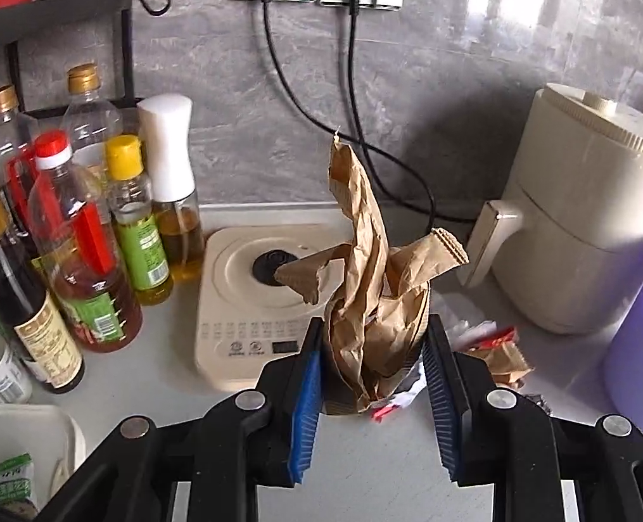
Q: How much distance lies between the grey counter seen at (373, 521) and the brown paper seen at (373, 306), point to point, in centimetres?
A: 23.8 centimetres
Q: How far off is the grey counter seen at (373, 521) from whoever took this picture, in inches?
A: 9.9 inches
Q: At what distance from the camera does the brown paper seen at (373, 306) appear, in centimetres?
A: 10.9 centimetres
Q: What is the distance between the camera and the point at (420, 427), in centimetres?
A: 31.8 centimetres
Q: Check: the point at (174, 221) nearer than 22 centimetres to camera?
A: no
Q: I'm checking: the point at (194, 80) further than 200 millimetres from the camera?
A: yes
